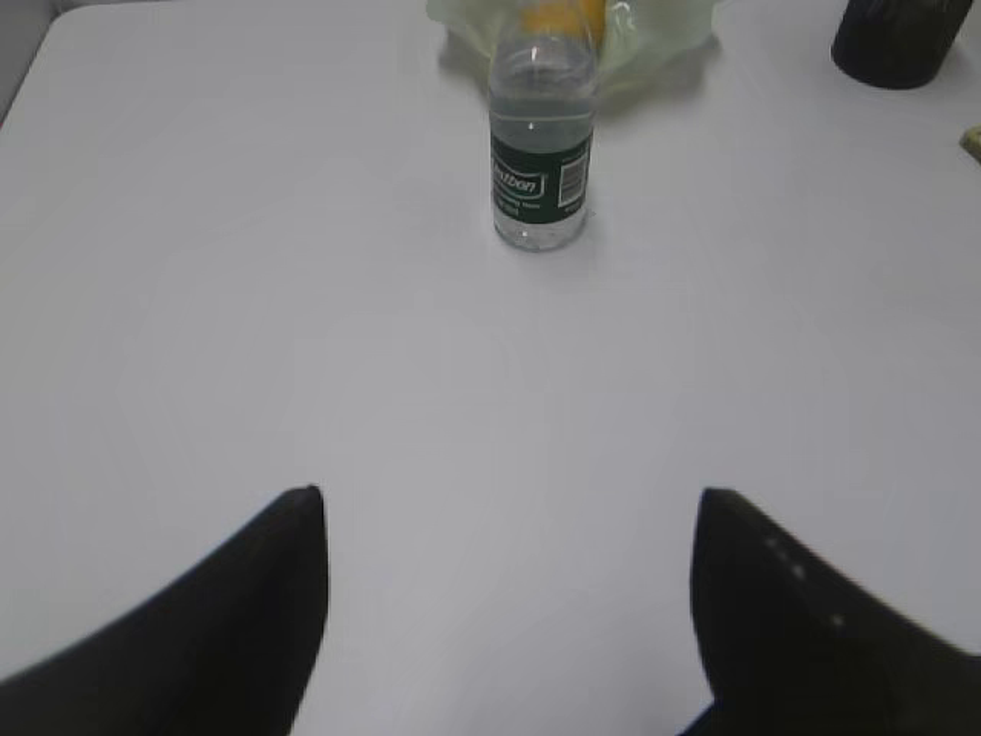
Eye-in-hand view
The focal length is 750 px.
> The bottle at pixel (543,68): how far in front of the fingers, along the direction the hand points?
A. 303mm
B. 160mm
A
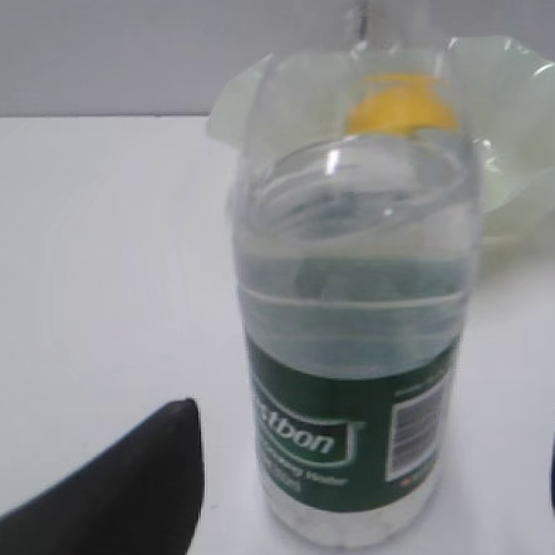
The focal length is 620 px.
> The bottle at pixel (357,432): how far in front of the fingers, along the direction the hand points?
27mm
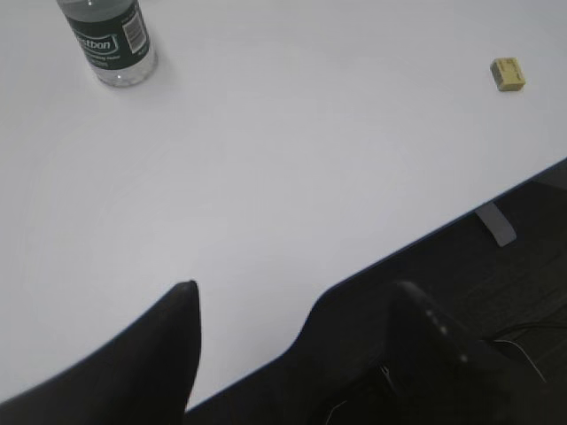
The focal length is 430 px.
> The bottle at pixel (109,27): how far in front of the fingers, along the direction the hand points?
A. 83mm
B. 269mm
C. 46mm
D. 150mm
B
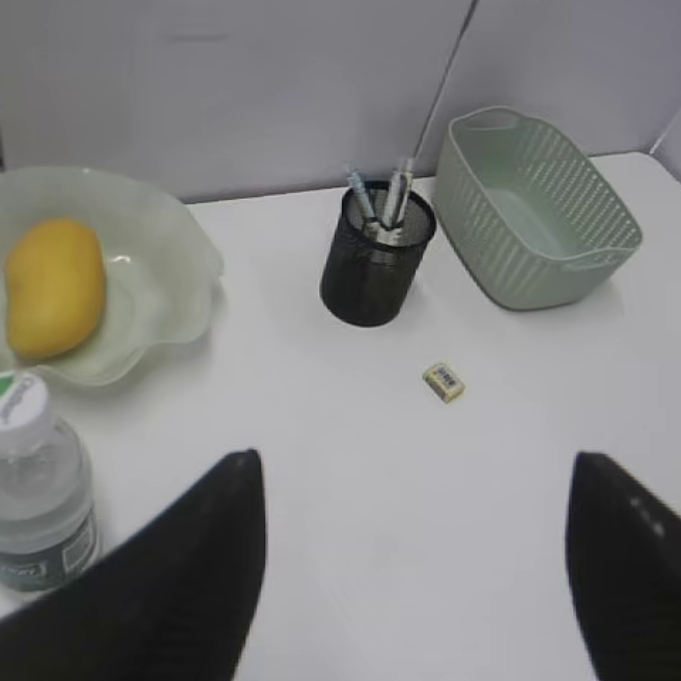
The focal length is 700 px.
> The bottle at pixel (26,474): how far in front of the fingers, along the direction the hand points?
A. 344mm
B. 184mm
B
